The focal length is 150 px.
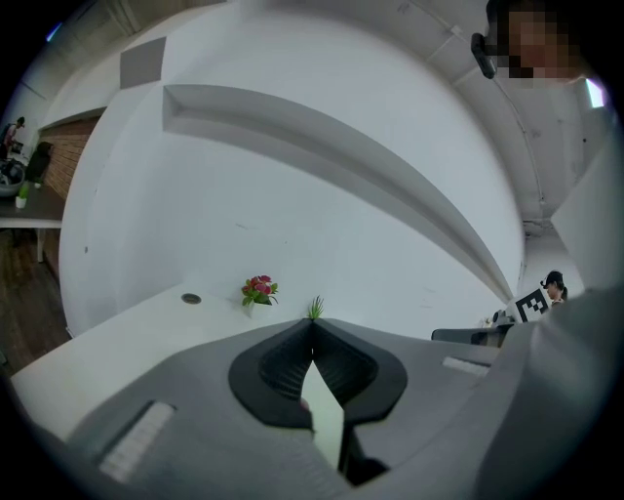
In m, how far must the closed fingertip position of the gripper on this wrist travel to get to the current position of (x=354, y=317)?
0.61

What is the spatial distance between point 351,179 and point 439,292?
0.91 meters

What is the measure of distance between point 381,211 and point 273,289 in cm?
58.4

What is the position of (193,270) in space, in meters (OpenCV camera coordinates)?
(-0.462, 0.086, 0.479)

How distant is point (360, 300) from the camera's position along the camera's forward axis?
2.077ft

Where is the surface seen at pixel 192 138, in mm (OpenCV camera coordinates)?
(-534, -490, 453)

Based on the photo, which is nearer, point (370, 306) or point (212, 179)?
point (212, 179)

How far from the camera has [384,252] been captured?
25.89 inches

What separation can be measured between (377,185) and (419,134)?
331 millimetres

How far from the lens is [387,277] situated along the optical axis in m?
0.67

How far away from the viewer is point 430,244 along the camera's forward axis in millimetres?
738

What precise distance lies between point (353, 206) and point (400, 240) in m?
0.31

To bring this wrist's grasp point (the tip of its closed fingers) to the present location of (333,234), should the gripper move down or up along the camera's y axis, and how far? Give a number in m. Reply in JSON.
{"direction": "up", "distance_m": 0.108}

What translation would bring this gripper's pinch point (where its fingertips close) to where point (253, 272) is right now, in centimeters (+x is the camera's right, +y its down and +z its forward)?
(-23.3, 4.1, 42.1)

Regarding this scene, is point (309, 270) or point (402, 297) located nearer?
point (309, 270)

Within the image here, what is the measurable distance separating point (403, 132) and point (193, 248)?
0.98m

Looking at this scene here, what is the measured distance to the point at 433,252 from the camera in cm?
74.6

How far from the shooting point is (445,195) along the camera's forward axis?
1.756 ft

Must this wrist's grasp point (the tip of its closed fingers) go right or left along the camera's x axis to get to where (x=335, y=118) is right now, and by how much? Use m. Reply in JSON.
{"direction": "right", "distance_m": 0.073}

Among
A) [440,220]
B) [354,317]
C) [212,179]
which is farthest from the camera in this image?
[440,220]

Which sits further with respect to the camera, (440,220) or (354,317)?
(440,220)

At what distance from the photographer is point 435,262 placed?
0.75m

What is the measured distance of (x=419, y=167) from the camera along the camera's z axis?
48.9 cm

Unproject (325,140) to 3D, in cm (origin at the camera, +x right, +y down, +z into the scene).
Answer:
(5.4, -45.5, 53.9)

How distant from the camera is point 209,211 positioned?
0.49 m

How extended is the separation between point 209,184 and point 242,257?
1.064ft

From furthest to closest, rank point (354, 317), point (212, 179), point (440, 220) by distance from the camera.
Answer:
point (440, 220)
point (354, 317)
point (212, 179)
